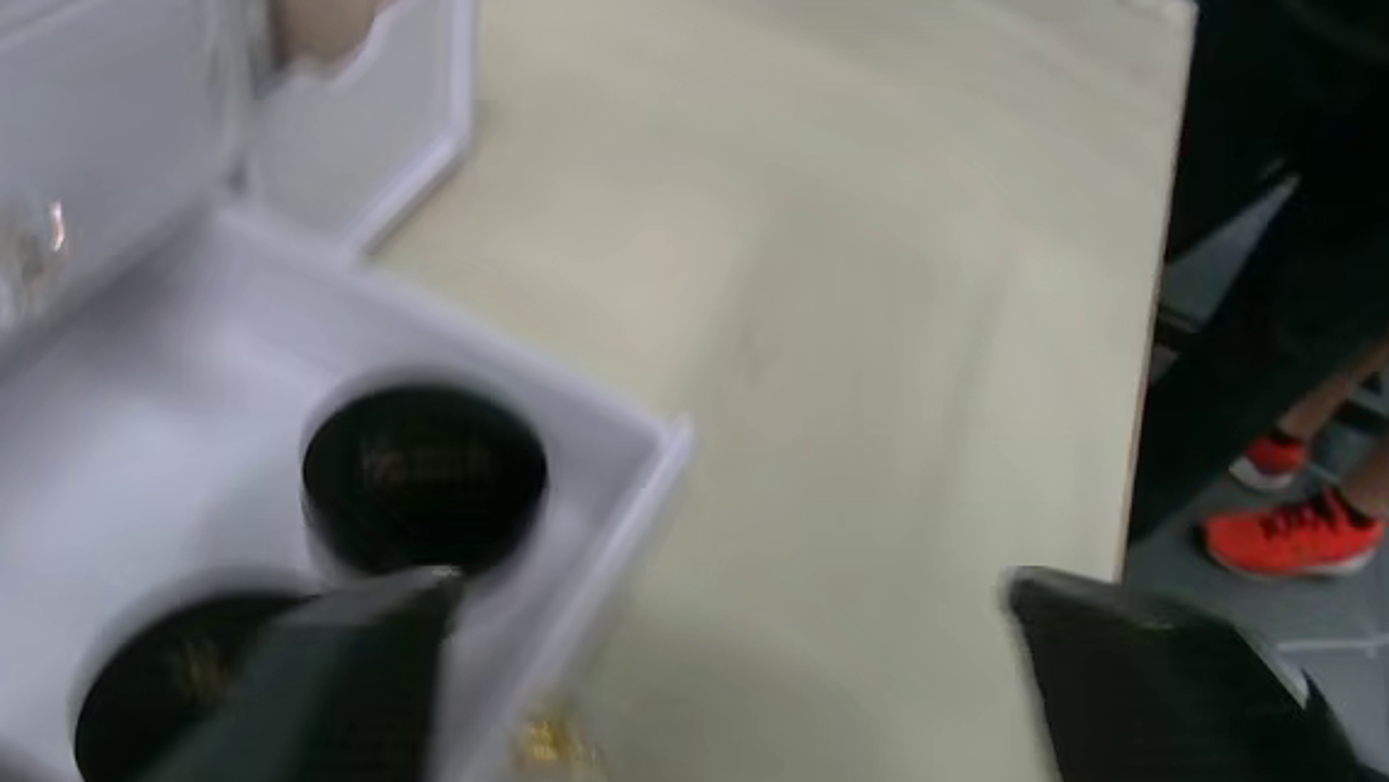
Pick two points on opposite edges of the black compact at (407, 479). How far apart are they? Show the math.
Real size ≈ 4.8 cm
Opposite edges: (304, 479), (547, 479)
Size in pixels = 547 − 304 = 243 px
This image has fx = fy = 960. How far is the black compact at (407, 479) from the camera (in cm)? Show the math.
Depth = focal length × real size ÷ size in pixels = 960 × 4.8 ÷ 243 = 19.0 cm
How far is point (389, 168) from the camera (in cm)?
30.3
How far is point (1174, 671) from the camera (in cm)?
6.9
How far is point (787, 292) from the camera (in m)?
0.327
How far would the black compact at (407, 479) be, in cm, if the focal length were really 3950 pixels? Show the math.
Depth = focal length × real size ÷ size in pixels = 3950 × 4.8 ÷ 243 = 78.0 cm
